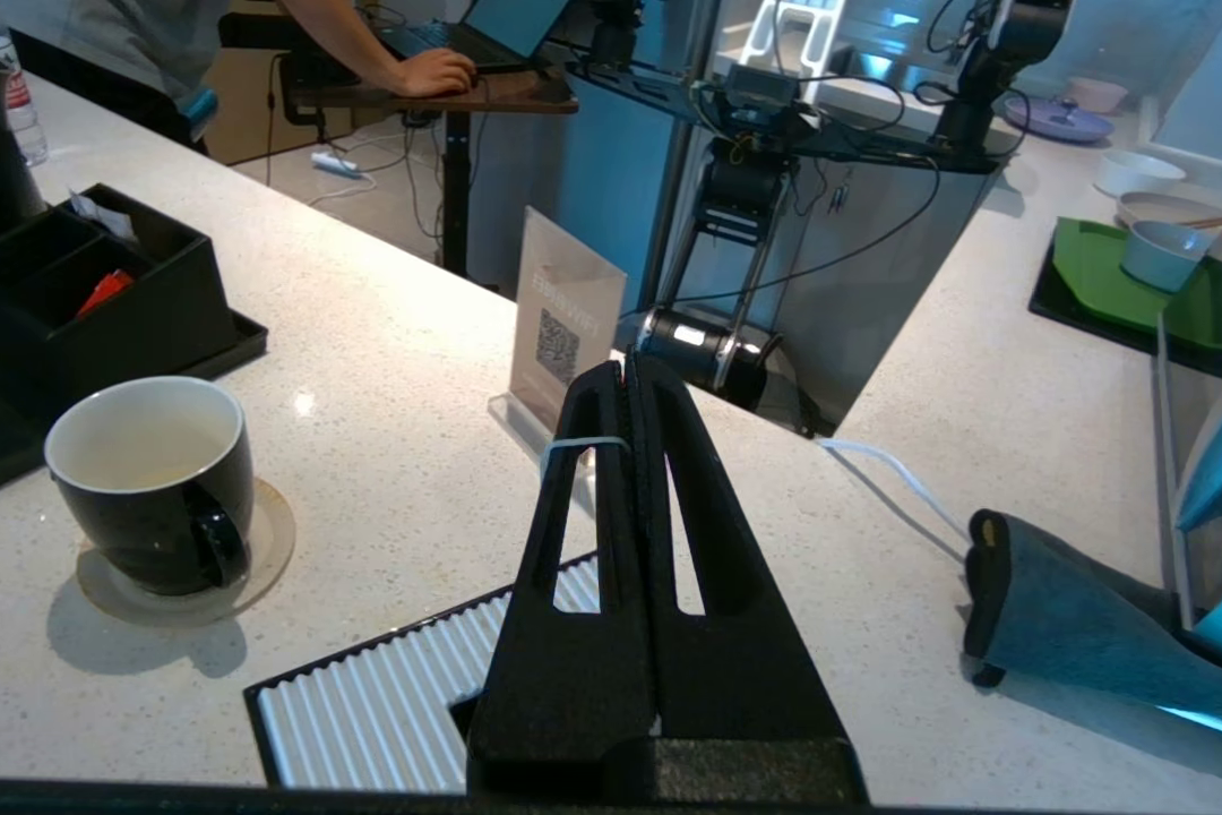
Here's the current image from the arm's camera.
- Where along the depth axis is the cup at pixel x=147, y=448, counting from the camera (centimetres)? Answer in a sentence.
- From the lens, the cup at pixel x=147, y=448 is about 39.9 centimeters away.
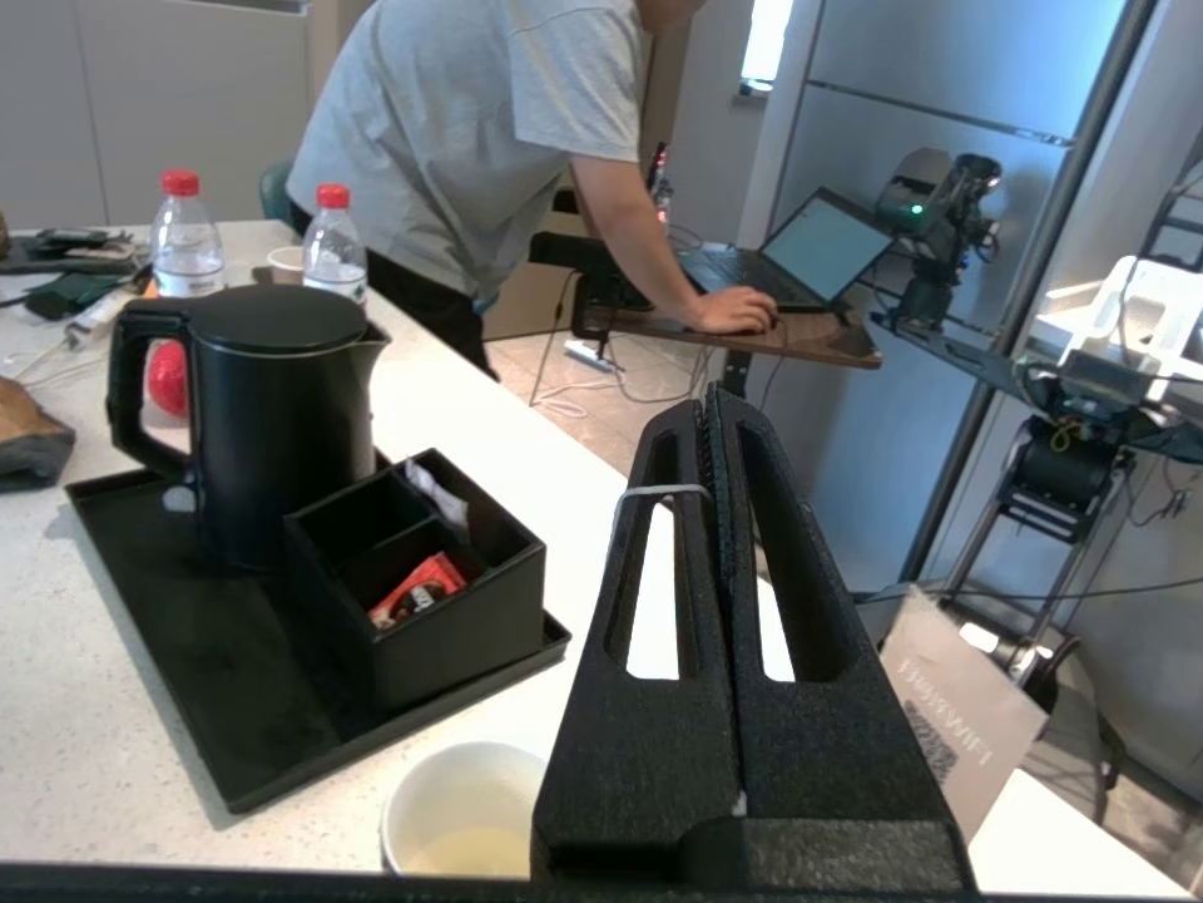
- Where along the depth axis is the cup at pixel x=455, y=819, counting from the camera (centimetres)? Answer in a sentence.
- From the lens, the cup at pixel x=455, y=819 is about 39.3 centimeters away.
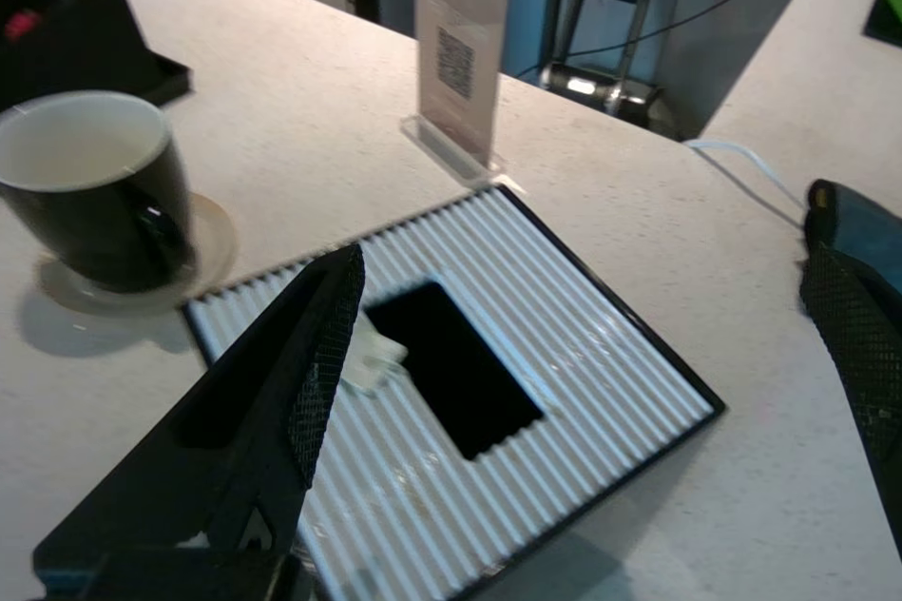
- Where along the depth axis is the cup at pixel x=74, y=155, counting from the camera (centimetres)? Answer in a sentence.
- From the lens, the cup at pixel x=74, y=155 is about 36.4 centimeters away.
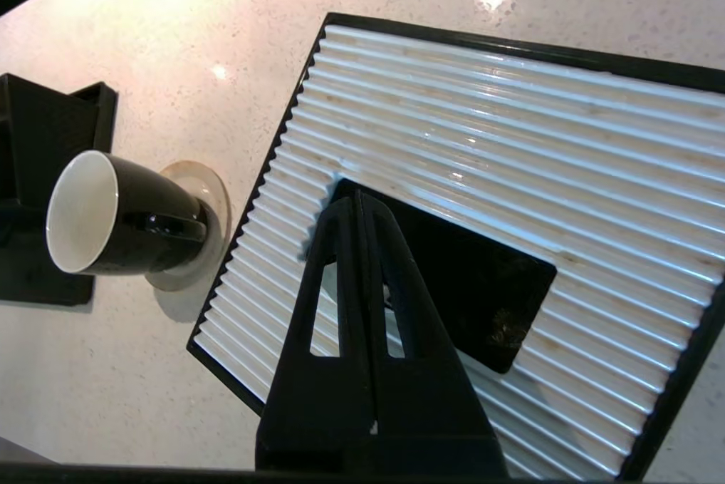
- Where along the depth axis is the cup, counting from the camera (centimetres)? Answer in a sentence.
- From the lens, the cup is about 31.6 centimeters away.
